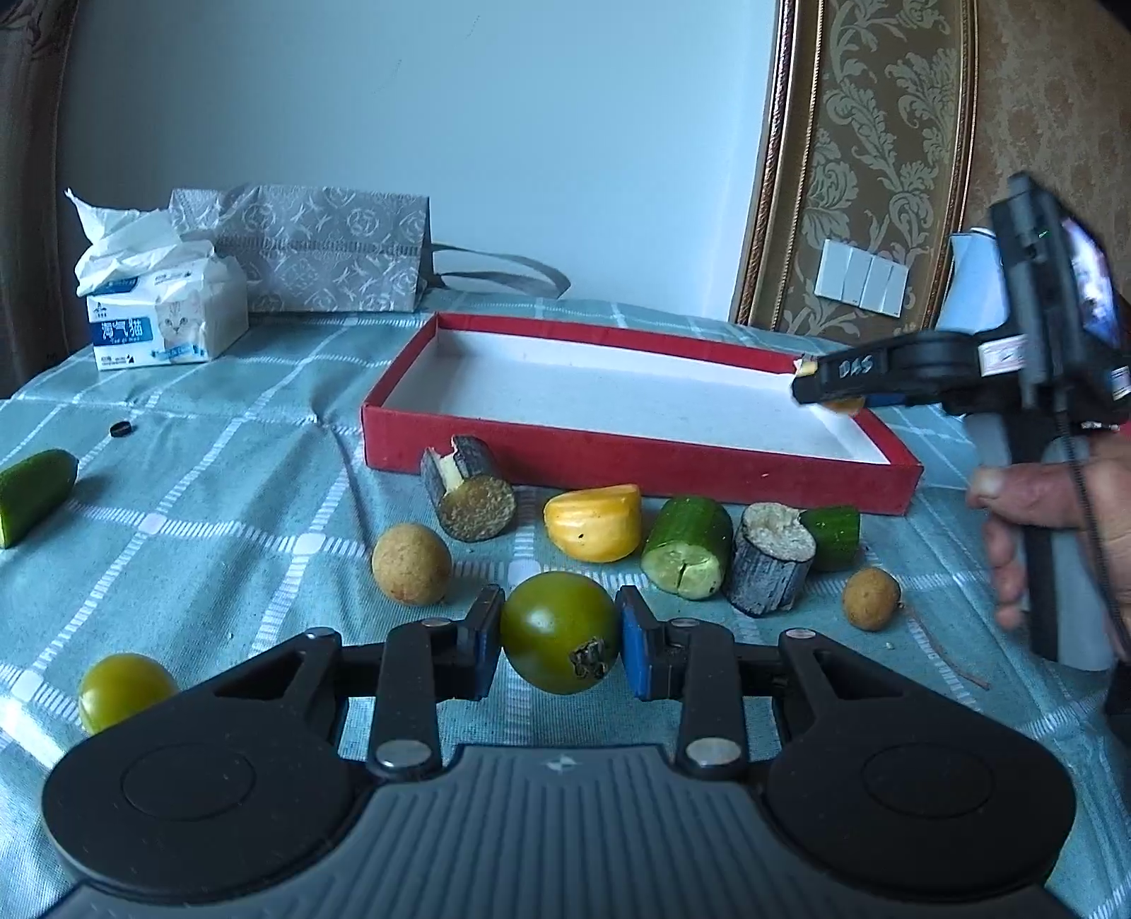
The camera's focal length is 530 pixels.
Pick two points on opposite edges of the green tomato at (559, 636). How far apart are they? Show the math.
Physical span ≈ 3.2 cm
Endpoints: (559, 570), (559, 695)
Span in pixels = 695 - 570 = 125 px
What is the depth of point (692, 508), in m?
0.209
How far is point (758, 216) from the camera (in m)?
0.637
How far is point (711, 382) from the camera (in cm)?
42.0
